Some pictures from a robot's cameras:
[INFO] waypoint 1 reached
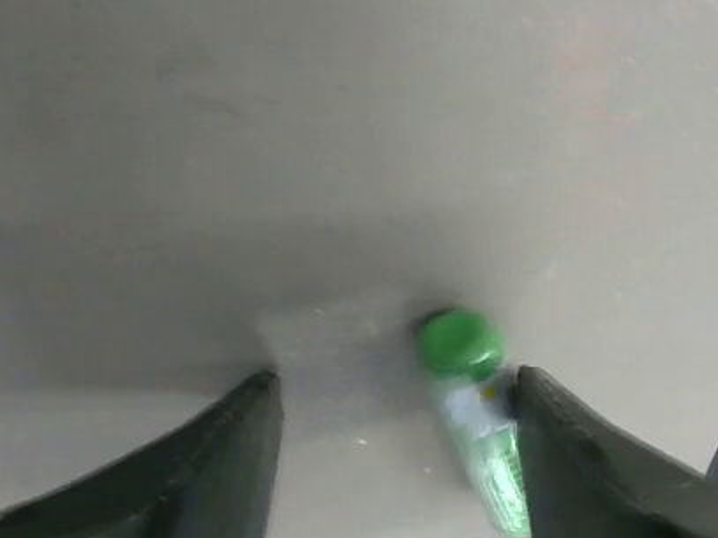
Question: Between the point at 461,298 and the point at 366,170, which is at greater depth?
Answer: the point at 461,298

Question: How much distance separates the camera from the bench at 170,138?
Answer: around 11.6cm

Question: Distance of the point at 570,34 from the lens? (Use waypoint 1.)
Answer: around 11.9cm

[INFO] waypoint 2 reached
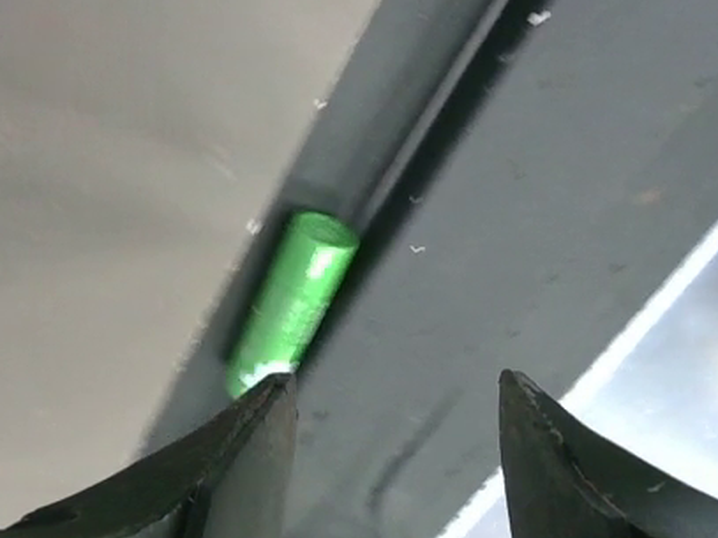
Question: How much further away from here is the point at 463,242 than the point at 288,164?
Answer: around 3.3cm

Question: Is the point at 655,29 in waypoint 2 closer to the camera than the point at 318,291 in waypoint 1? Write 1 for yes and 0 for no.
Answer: 0

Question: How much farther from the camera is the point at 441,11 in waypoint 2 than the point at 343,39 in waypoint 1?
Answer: 6.2cm

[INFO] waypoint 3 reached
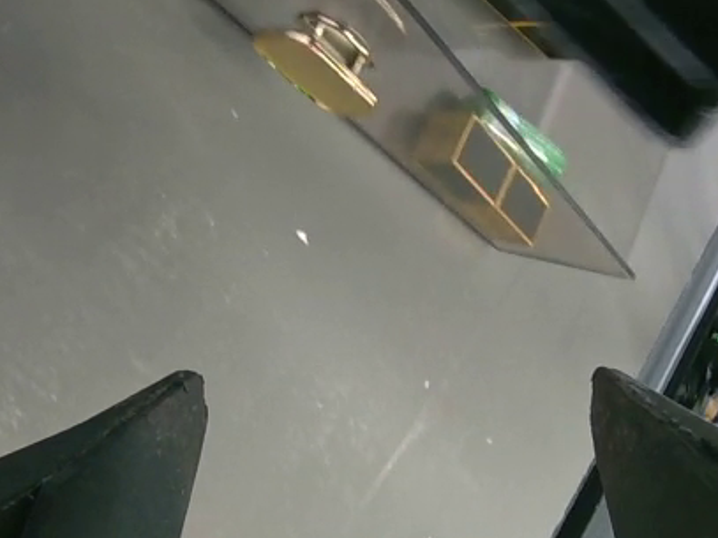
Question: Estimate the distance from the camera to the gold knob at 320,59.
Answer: around 18.9cm

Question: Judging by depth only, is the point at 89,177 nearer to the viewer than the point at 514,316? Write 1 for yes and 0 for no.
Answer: 1

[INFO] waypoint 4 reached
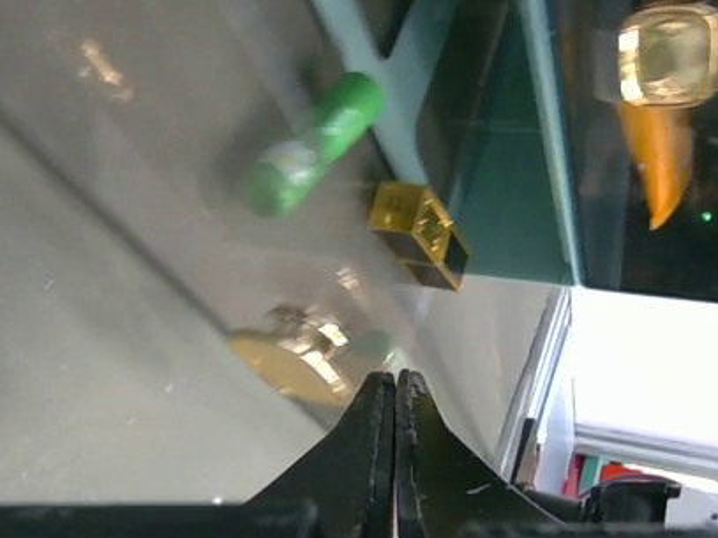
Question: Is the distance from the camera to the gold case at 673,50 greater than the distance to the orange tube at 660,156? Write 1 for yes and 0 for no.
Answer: 0

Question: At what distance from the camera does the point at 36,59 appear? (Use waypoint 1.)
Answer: around 10.6cm

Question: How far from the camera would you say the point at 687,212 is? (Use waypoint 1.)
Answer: around 14.7cm

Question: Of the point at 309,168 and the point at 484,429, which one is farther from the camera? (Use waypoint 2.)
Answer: the point at 484,429

